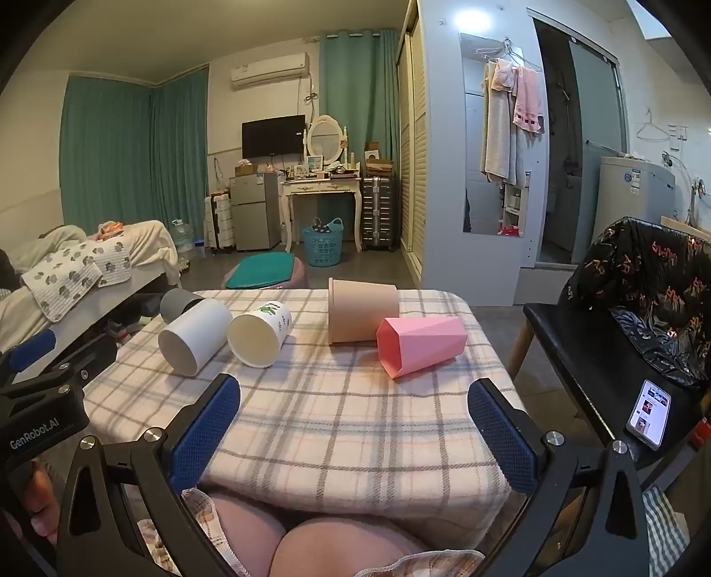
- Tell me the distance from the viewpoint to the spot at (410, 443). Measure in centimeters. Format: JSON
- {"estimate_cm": 21.8}
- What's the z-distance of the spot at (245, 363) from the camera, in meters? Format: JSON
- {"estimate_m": 0.326}
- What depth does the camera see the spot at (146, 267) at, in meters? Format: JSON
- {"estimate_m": 1.291}
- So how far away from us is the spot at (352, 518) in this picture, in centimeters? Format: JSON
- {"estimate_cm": 17.3}
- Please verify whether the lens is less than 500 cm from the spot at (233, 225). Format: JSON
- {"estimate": true}
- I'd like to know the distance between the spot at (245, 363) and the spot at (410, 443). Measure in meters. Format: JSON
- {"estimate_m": 0.224}
